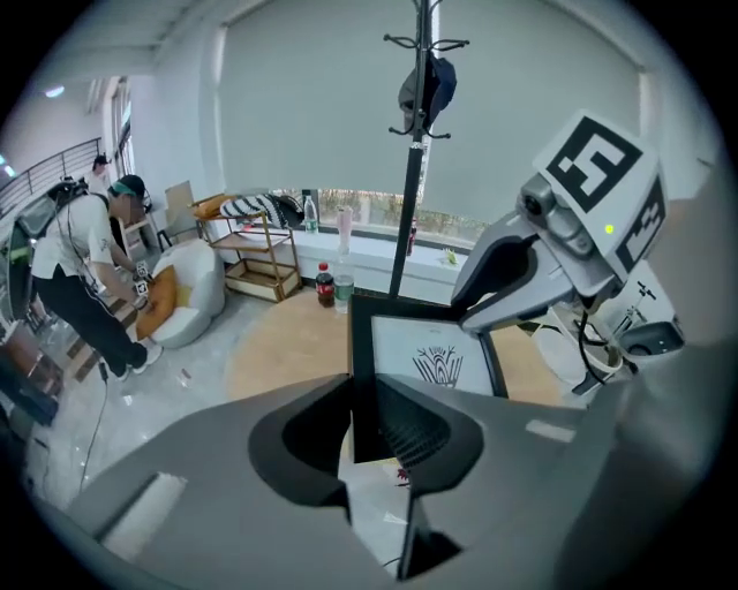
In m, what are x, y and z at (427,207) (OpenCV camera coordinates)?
(0.408, -0.573, 1.080)

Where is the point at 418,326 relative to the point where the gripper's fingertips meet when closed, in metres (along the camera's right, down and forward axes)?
(0.037, -0.023, 0.040)

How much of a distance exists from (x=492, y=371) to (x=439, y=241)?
132.0 cm

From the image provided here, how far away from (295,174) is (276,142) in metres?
0.317

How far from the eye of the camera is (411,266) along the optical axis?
112.5cm

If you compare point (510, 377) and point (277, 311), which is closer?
point (510, 377)

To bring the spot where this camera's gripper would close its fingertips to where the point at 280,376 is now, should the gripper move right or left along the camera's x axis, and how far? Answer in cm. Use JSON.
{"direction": "left", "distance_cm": 23.2}

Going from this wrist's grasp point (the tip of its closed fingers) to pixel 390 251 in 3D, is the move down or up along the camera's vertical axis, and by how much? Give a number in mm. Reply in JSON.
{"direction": "up", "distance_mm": 338}

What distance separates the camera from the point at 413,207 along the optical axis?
0.634 m

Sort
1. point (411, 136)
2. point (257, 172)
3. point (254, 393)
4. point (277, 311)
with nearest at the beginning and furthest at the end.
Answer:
1. point (254, 393)
2. point (277, 311)
3. point (411, 136)
4. point (257, 172)

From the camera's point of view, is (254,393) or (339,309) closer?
(254,393)

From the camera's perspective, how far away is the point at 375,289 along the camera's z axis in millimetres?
1318

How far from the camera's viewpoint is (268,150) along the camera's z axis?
3.398ft

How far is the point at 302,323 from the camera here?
55.0cm

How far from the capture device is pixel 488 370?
0.139 metres

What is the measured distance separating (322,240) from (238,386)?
1.169 meters

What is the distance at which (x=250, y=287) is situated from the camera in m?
1.239

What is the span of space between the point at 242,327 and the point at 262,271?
2.097ft

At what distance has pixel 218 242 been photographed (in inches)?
44.74

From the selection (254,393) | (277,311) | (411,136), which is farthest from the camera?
(411,136)

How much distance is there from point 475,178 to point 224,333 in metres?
1.995

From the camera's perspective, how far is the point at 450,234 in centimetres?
127.1

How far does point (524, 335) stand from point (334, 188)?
4.522 feet

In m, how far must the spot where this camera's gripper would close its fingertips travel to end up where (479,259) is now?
0.139

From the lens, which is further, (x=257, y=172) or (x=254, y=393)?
(x=257, y=172)

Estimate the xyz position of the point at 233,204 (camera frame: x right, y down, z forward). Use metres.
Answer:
(-0.785, -0.518, 0.813)

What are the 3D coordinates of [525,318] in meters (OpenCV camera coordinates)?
(0.122, 0.020, 0.107)
